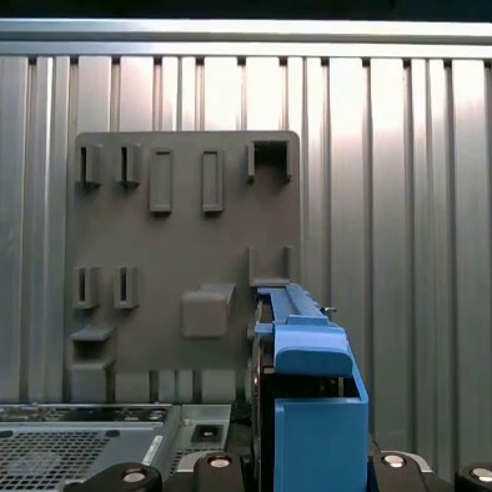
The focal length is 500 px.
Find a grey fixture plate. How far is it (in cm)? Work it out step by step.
Location: (182, 269)
Endpoints: (181, 131), (181, 402)
Size in the image = 402 - 131 = 271 px
True size ≈ 24.7 cm
Depth = focal length × true size / size in the image = 500 × 24.7 / 271 = 45.6 cm
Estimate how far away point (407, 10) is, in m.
1.277
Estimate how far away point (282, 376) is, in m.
0.113
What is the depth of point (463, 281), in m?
0.463
